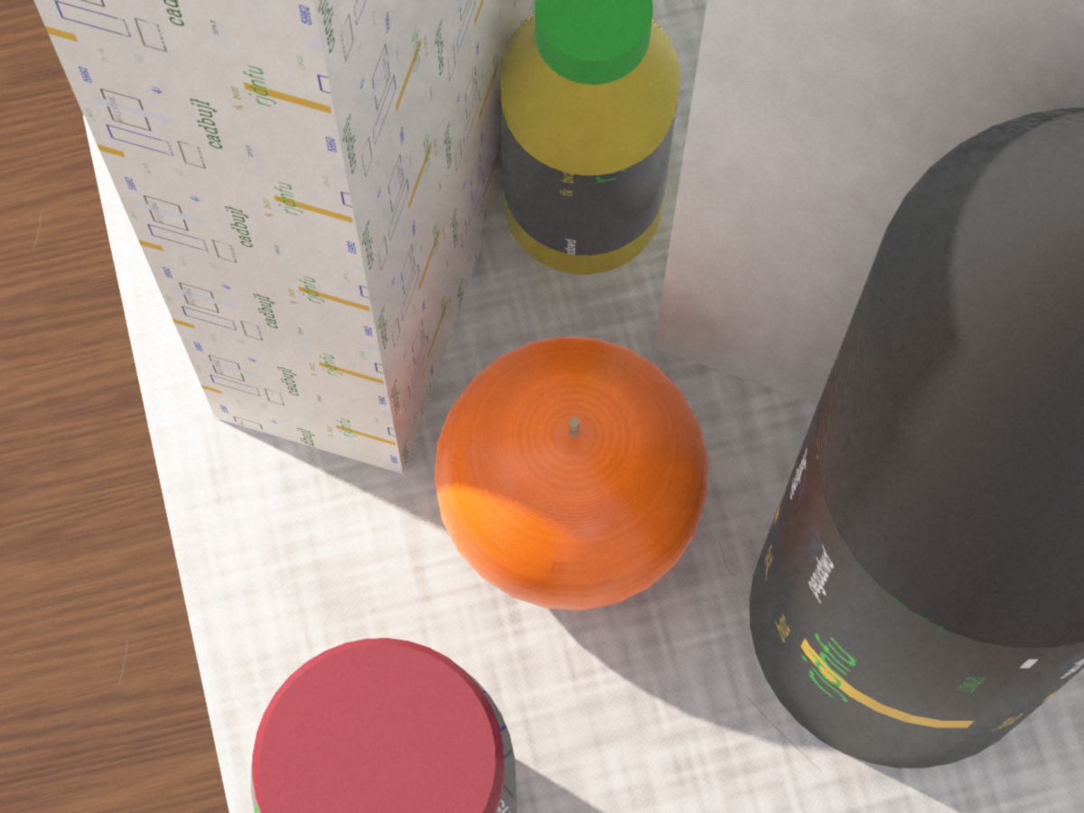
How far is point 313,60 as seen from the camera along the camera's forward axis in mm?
393

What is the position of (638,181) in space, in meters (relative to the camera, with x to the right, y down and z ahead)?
(0.027, -0.062, 0.600)

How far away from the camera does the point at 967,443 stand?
0.383 m

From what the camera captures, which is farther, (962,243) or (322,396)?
(322,396)

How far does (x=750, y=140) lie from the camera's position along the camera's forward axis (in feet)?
1.644

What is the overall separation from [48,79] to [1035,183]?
128.1cm

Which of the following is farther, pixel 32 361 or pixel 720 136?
pixel 32 361

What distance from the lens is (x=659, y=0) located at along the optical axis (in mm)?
684

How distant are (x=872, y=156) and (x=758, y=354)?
0.461ft

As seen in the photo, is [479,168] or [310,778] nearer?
[310,778]

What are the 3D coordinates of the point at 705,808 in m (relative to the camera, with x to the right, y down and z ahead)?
(0.045, 0.112, 0.602)

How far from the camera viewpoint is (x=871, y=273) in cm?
40.6

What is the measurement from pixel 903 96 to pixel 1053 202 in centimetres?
10.4

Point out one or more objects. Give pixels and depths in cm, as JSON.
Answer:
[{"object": "bottle", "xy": [587, 131], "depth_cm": 57.0}]

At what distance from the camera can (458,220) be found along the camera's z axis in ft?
1.960

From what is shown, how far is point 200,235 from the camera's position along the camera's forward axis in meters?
0.496

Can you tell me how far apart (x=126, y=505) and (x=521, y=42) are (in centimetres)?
93.4

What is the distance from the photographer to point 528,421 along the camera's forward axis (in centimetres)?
56.7
